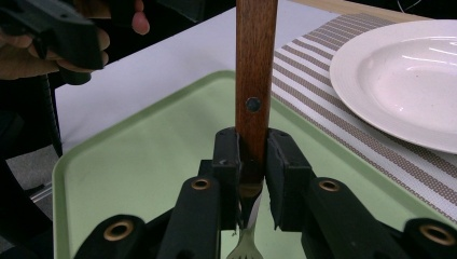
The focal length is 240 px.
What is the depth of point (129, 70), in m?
0.434
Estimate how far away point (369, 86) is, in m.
0.264
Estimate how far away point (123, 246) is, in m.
0.051
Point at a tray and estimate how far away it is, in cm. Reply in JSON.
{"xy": [121, 174], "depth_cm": 26.7}
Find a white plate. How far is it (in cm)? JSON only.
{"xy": [393, 65], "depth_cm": 28.5}
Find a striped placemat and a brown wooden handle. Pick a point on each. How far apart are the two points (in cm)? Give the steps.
Striped placemat: at (420, 168), depth ~ 20.3 cm
Brown wooden handle: at (255, 11), depth ~ 7.6 cm
Gap in the image plane ~ 17.5 cm
Depth gap = 20.3 - 7.6 = 12.7 cm
Straight-line distance = sqrt(gap in the image plane**2 + depth gap**2) = sqrt(17.5**2 + 12.7**2) = 21.6 cm
